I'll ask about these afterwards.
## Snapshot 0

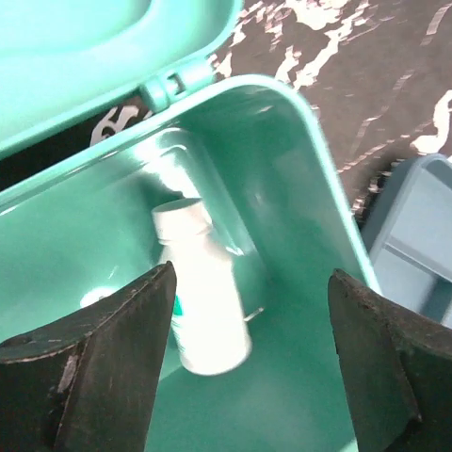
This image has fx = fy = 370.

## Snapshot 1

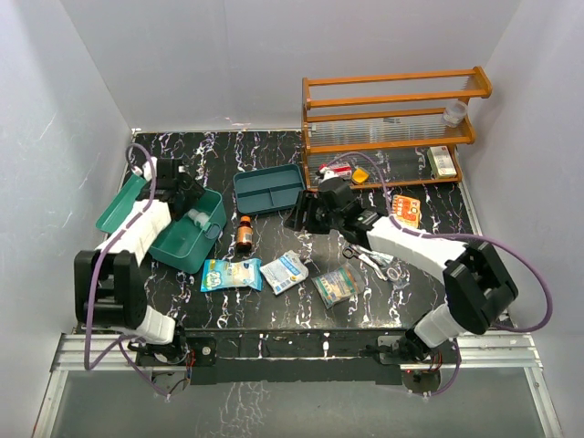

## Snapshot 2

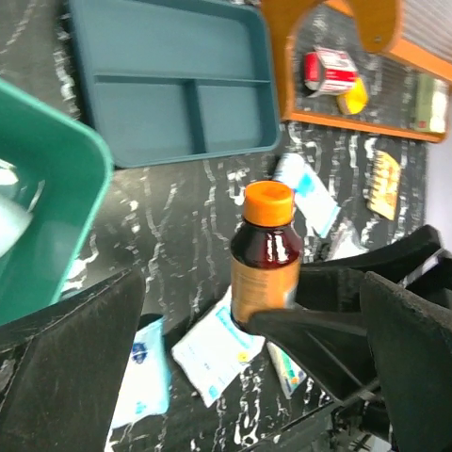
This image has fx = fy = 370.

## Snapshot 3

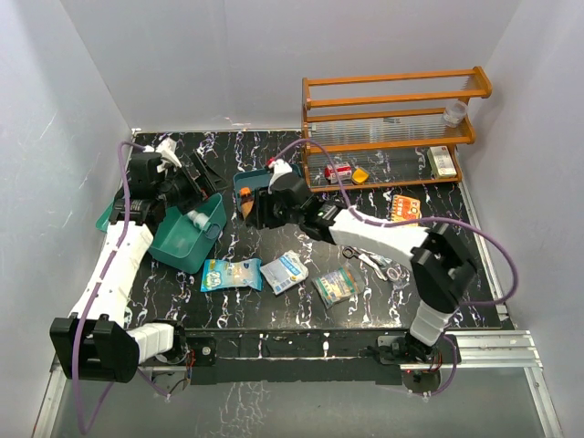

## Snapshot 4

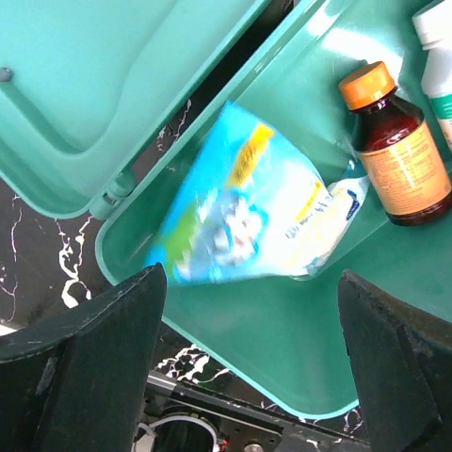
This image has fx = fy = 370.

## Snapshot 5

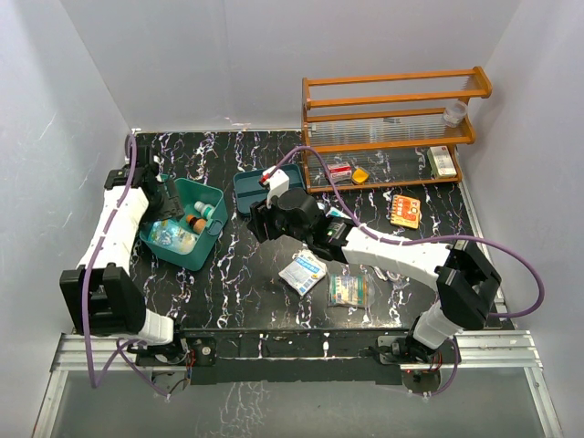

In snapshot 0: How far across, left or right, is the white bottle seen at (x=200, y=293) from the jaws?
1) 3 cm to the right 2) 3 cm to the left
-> 2) 3 cm to the left
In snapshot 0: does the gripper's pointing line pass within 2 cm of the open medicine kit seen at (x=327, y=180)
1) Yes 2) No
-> 2) No
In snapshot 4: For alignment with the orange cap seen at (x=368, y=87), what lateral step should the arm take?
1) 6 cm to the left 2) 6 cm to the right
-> 2) 6 cm to the right
